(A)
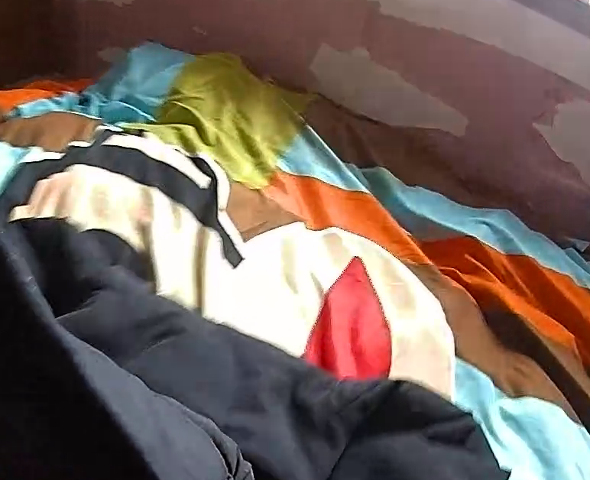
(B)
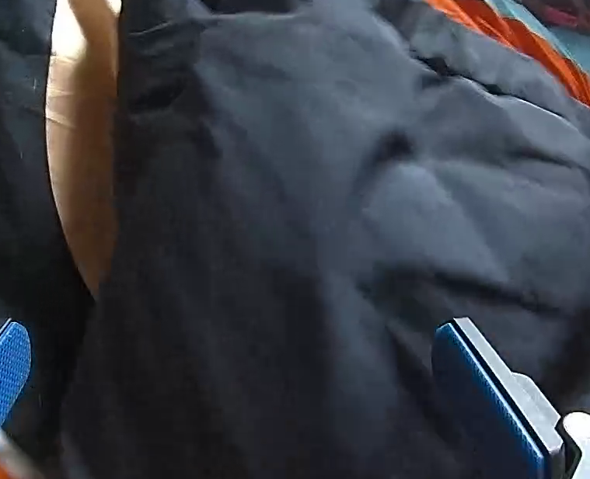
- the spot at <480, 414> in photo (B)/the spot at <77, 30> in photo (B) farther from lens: the spot at <77, 30> in photo (B)
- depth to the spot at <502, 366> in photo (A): 52.4 cm
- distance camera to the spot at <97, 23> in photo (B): 20.2 cm
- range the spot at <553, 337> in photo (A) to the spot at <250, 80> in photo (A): 76.4 cm
